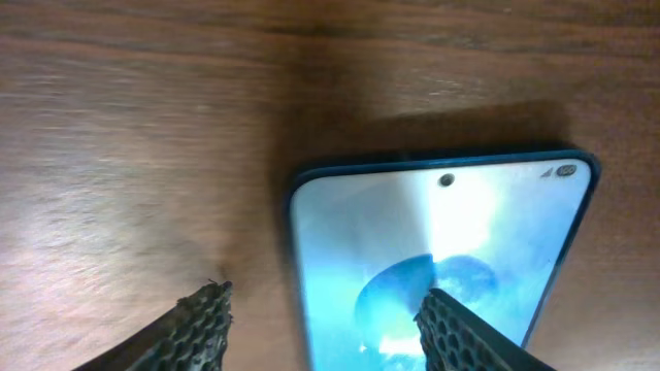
Cam-frame TCP up/down to face the phone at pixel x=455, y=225	up
the phone horizontal side vs hand	right
the phone depth (from camera)	3.3in
